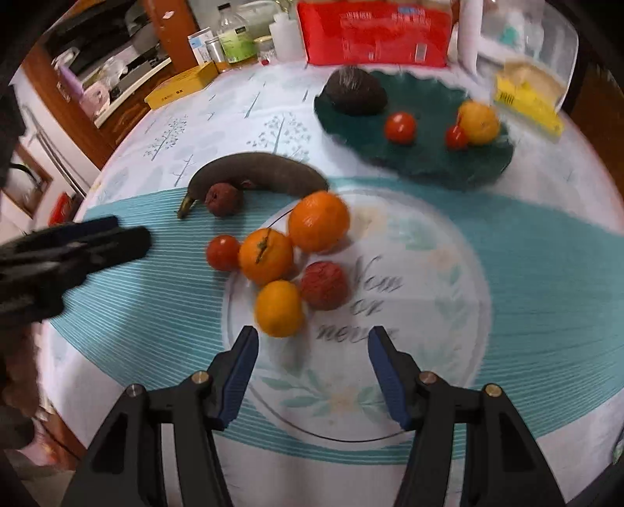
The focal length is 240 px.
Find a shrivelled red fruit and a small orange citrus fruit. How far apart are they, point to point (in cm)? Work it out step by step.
Shrivelled red fruit: pixel (323, 282), depth ≈ 14.4 cm
Small orange citrus fruit: pixel (278, 312), depth ≈ 13.9 cm
Difference across the image ≈ 3.3 cm
Depth difference = 14.4 - 13.9 = 0.5 cm
Distance = sqrt(difference across the image^2 + depth difference^2) = sqrt(3.3^2 + 0.5^2) = 3.3 cm
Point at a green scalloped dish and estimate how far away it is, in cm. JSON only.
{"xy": [434, 104], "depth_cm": 23.2}
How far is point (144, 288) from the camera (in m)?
0.194
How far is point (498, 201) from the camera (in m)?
0.173
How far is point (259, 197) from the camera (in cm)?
21.1
